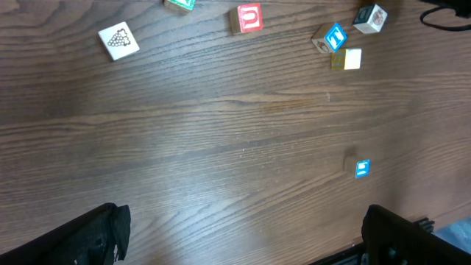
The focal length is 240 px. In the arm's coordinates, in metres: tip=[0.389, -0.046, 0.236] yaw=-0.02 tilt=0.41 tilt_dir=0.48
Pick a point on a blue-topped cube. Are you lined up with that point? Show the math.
Blue-topped cube: at (329, 37)
Where the gripper would land: (168, 112)
Offset right in the picture ≈ 0.223 m
Offset up in the picture ≈ 0.101 m
Picture right, in the arm's axes = (cos(yaw), sin(yaw)) = (cos(-0.02), sin(-0.02)) = (1.000, -0.020)
Picture up, in the arm's axes = (-sin(yaw), cos(yaw)) = (0.020, 1.000)
Move = offset right × picture right + offset up × picture up = 0.223 × (1.000, -0.020) + 0.101 × (0.020, 1.000) = (0.225, 0.097) m
Target = tip + move = (0.389, -0.046) + (0.225, 0.097) = (0.614, 0.051) m
Distance to move = √(0.225² + 0.097²) = 0.245 m
Lined up (within 0.02 m)? 0.245 ≥ 0.02, so no
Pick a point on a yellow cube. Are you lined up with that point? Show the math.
Yellow cube: at (347, 56)
Where the gripper would land: (168, 112)
Offset right in the picture ≈ 0.262 m
Offset up in the picture ≈ 0.077 m
Picture right, in the arm's axes = (cos(yaw), sin(yaw)) = (cos(-0.02), sin(-0.02)) = (1.000, -0.020)
Picture up, in the arm's axes = (-sin(yaw), cos(yaw)) = (0.020, 1.000)
Move = offset right × picture right + offset up × picture up = 0.262 × (1.000, -0.020) + 0.077 × (0.020, 1.000) = (0.264, 0.072) m
Target = tip + move = (0.389, -0.046) + (0.264, 0.072) = (0.653, 0.026) m
Distance to move = √(0.264² + 0.072²) = 0.274 m
Lined up (within 0.02 m)? 0.274 ≥ 0.02, so no
